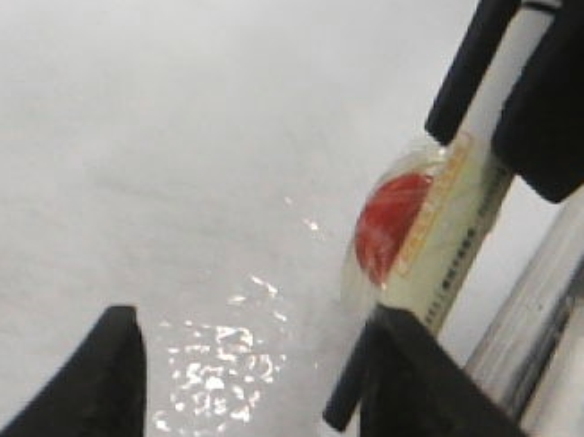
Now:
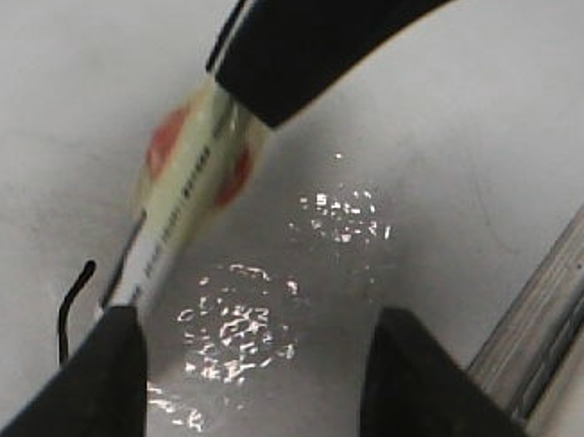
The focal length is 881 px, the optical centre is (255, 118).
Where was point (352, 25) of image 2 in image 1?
moved
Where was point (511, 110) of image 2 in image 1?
hidden
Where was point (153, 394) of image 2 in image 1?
out of view
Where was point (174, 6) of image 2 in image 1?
[119, 52]
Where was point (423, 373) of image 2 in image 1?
on the gripper
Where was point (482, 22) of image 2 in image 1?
[435, 60]
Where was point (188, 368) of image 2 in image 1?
out of view
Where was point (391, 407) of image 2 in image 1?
on the gripper
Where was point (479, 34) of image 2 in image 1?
[432, 73]
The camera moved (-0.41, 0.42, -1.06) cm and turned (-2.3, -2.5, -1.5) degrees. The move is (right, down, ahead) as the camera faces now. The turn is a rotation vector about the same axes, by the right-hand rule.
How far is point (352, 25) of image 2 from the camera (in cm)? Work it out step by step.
Same point in image 1: it moved, so can't triangulate
Depth ≈ 21.8 cm
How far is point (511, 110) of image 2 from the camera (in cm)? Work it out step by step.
Same point in image 1: hidden, so can't triangulate
Depth ≈ 42.3 cm
